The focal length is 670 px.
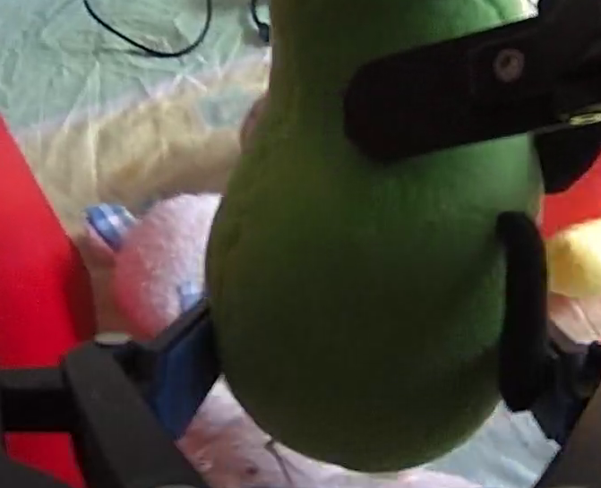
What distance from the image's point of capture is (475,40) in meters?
0.10

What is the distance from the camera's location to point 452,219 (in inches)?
4.51

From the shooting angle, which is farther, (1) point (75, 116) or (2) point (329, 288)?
(1) point (75, 116)

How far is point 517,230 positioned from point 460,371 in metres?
0.03

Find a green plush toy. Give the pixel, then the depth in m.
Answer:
(347, 198), 0.116 m

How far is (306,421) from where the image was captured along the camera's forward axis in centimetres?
13.0

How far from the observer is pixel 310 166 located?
0.12 metres

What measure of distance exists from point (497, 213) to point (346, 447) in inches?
2.17

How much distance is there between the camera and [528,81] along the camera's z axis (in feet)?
0.29

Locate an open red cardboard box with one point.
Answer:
[24,216]

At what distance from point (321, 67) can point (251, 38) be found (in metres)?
0.41

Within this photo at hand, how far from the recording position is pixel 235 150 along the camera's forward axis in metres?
0.43

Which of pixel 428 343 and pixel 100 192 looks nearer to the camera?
pixel 428 343

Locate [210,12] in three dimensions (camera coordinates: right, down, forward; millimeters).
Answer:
(-76, -186, 518)

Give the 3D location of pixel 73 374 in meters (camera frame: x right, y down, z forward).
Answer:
(-0.034, 0.020, 0.094)

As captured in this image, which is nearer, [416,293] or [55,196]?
[416,293]

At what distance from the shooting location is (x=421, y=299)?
118 millimetres

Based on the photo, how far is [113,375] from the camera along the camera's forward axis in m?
0.09

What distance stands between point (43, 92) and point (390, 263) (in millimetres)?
466
